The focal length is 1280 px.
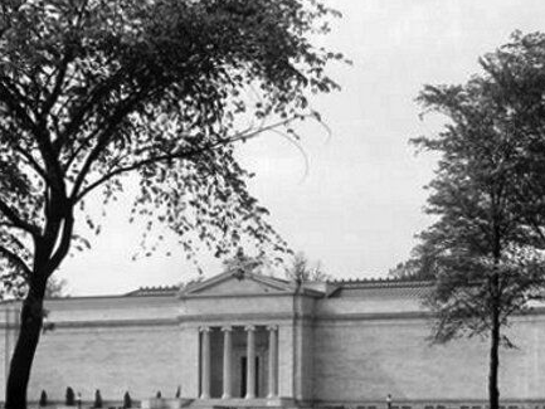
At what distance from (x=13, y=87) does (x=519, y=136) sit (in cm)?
1985

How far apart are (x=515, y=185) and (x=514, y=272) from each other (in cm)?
262

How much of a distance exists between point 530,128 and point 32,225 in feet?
65.5

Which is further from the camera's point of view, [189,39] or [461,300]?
[461,300]

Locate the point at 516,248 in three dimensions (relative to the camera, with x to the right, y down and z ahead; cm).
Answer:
(785, 142, 4097)

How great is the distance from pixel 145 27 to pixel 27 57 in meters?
2.05

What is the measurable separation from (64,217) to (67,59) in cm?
351

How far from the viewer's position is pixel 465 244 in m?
38.5

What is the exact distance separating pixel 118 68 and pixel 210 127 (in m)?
2.50

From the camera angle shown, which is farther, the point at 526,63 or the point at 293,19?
the point at 526,63

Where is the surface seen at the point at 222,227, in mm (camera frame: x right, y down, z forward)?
(-1015, 457, 25913)

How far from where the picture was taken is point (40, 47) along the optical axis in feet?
70.4

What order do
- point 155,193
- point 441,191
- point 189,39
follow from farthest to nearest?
point 441,191 → point 155,193 → point 189,39

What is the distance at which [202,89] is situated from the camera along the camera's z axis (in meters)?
24.2

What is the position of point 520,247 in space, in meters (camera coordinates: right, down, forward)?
(8.00, 1.38, 41.12)

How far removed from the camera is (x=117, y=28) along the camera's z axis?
2203cm

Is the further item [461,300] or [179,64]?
[461,300]

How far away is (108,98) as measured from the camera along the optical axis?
2422 centimetres

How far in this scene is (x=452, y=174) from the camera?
3842cm

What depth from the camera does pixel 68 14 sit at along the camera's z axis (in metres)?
21.9

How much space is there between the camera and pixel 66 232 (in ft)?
80.6

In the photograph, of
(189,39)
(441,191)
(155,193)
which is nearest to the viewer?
(189,39)

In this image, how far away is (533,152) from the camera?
38.7 m
